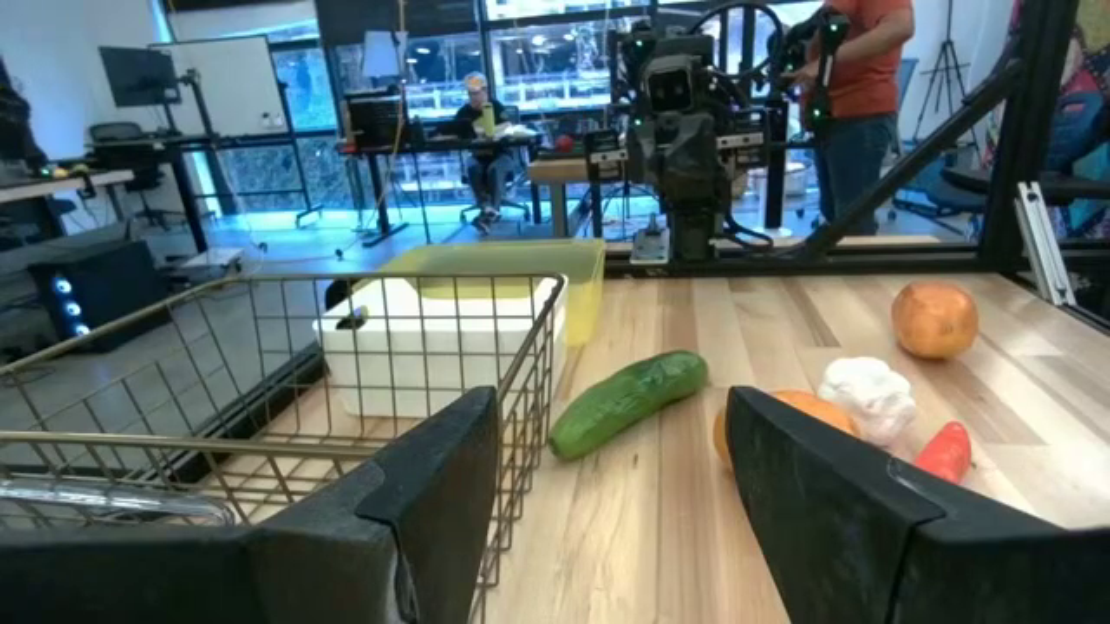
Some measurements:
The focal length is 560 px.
Prompt: On the horizontal interval spanning the centers of the carrot and the green cucumber, which end, left or right, is the green cucumber at?
Response: Left.

Prompt: To slide the green cucumber until it touches the carrot, which way, right or left, must the green cucumber be pushed as seen in the image?
Response: Right.

